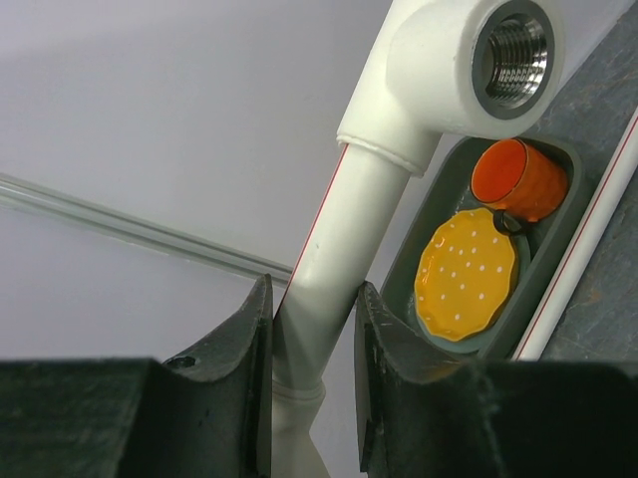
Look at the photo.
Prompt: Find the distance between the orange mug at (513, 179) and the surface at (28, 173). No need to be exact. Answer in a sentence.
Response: The 3D distance between the orange mug at (513, 179) and the surface at (28, 173) comes to 66cm.

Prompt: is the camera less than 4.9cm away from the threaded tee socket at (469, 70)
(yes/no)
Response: No.

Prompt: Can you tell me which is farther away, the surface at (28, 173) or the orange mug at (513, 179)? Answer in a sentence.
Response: When the surface at (28, 173) and the orange mug at (513, 179) are compared by camera distance, the farther is the surface at (28, 173).

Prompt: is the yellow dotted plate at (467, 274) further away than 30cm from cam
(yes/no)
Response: Yes.

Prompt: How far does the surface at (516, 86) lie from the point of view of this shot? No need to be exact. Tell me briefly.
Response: Measured from the camera, the surface at (516, 86) is 10cm away.

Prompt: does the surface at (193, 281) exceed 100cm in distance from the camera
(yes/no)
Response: No.

